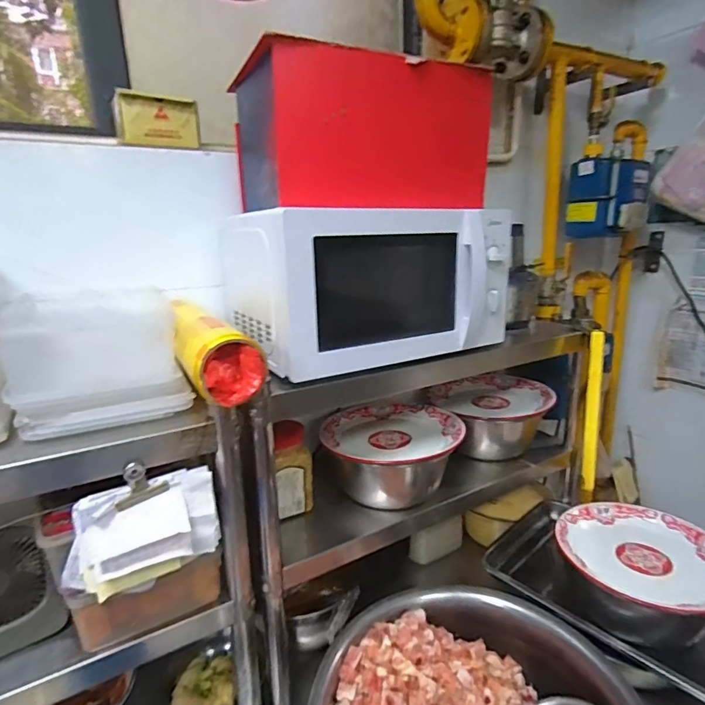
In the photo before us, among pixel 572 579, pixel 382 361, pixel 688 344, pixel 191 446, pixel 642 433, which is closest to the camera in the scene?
pixel 191 446

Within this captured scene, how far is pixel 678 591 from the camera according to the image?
2.485 ft

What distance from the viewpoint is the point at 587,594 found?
0.874m

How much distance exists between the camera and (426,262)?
0.741 metres

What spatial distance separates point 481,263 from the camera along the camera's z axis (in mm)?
761

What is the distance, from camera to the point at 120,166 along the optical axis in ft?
3.124

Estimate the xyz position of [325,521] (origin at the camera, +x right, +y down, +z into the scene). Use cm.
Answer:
(-5.6, 34.7, 93.5)

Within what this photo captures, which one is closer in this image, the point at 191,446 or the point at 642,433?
the point at 191,446

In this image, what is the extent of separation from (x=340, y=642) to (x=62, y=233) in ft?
3.114

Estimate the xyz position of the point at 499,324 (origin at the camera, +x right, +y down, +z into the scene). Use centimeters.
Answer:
(27.2, -5.1, 84.0)

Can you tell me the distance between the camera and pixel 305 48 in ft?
1.951

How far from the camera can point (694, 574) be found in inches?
30.93

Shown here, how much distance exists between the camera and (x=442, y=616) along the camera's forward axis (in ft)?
2.665

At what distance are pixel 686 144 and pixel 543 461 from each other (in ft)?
3.140

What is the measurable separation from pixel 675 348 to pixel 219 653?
5.074 feet

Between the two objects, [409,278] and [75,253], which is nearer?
[409,278]

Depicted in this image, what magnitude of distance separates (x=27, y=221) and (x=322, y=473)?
763 millimetres

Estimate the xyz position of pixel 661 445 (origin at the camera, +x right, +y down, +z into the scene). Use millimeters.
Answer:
(1016, 305, 1495)

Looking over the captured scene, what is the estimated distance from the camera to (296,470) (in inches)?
32.72

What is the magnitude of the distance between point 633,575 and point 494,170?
96.5 cm

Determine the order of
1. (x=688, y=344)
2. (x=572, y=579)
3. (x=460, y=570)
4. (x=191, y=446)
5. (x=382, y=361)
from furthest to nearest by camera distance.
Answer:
(x=688, y=344) → (x=460, y=570) → (x=572, y=579) → (x=382, y=361) → (x=191, y=446)

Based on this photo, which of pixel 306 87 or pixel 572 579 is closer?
pixel 306 87

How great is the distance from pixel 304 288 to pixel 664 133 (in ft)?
4.463
